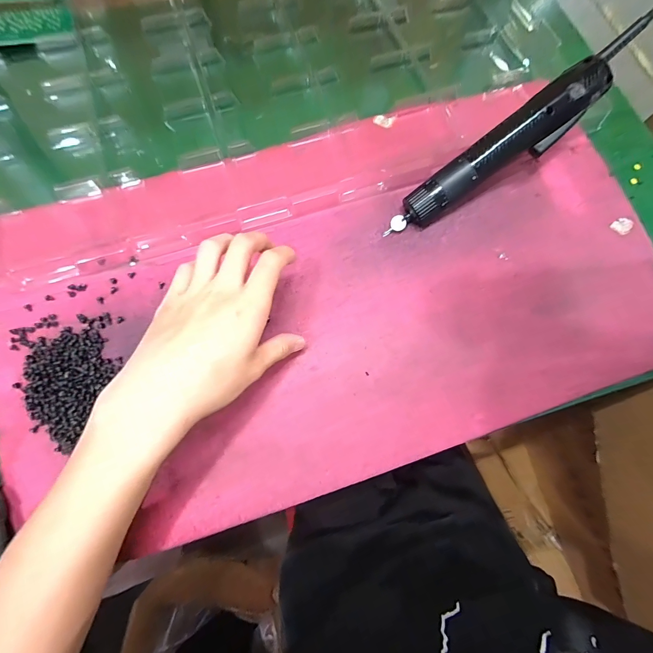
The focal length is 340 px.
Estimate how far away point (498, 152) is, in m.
0.300
